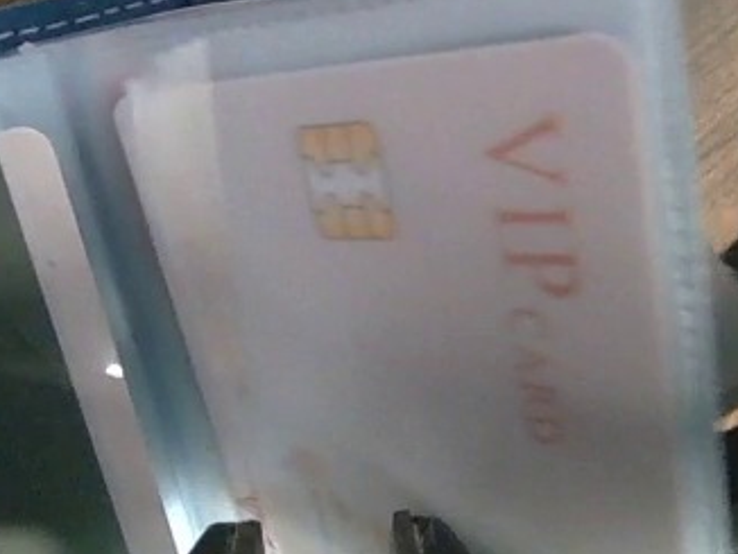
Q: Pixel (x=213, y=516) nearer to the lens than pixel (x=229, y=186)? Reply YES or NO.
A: NO
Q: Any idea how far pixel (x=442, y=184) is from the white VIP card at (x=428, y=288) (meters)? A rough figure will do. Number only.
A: 0.01
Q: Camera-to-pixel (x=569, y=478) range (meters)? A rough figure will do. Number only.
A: 0.08
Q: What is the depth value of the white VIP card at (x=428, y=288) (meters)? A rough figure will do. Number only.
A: 0.08
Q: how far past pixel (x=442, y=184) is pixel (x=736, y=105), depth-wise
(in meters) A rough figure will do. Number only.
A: 0.12
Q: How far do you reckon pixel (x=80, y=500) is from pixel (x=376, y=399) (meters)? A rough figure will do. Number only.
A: 0.03
